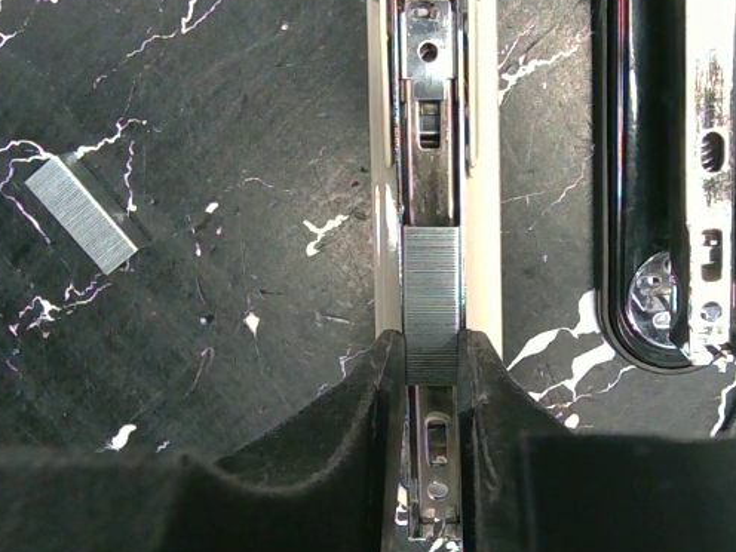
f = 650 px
| pixel x=178, y=434 camera depth (centimetres) | 20.8 |
| viewer distance to pixel x=141, y=137 (centimetres) | 18.4 |
| pixel x=710, y=193 vs pixel x=152, y=340 closest | pixel x=710, y=193 |
| sensor-to-pixel x=655, y=245 distance (centimetres) | 15.8 |
